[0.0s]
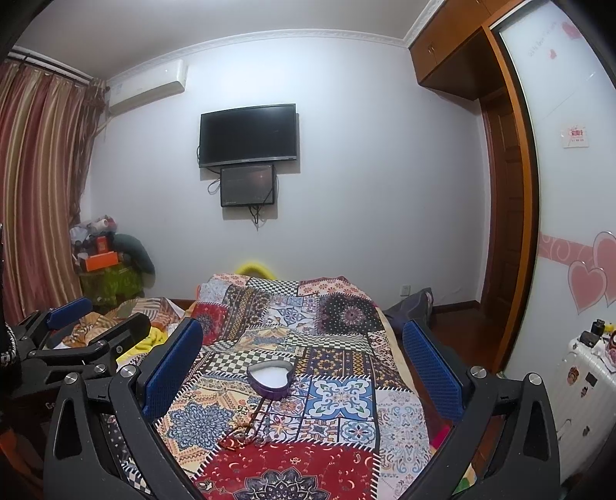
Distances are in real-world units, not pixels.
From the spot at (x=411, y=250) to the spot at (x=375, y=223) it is 0.39 m.
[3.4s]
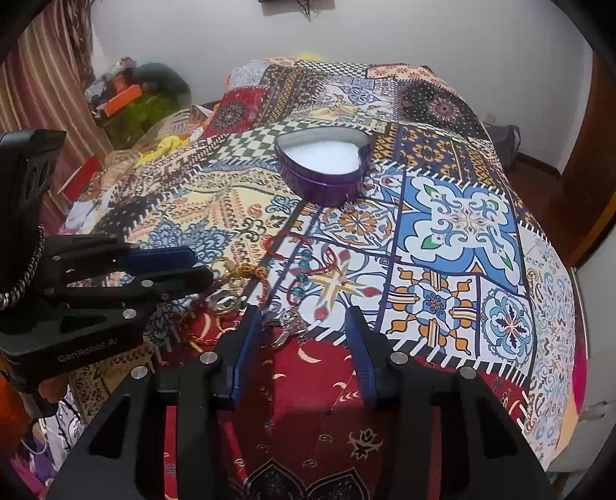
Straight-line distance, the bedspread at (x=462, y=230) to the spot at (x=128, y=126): 1.82 m.
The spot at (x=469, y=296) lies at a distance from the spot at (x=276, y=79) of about 0.70 m.
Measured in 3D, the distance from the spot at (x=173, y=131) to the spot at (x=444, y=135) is 1.08 m.
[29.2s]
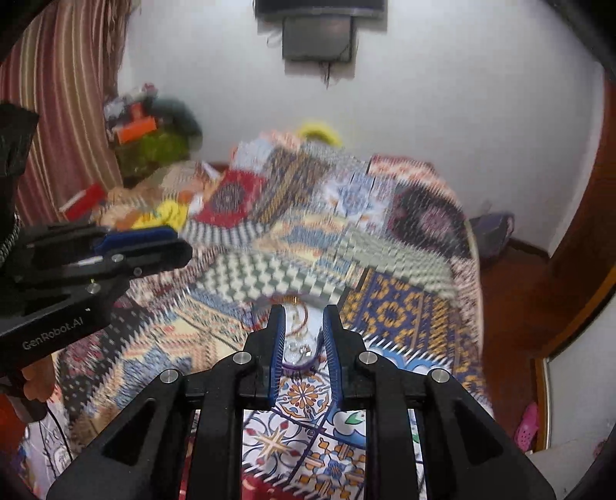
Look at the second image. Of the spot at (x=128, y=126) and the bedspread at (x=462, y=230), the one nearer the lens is the bedspread at (x=462, y=230).
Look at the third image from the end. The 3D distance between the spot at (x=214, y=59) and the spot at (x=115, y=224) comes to 1.65 m.
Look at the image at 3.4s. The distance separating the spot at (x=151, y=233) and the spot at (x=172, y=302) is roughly 0.10 m.
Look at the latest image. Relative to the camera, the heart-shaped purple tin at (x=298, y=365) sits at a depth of 0.22 m.
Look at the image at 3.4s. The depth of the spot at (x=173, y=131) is 0.88 m.
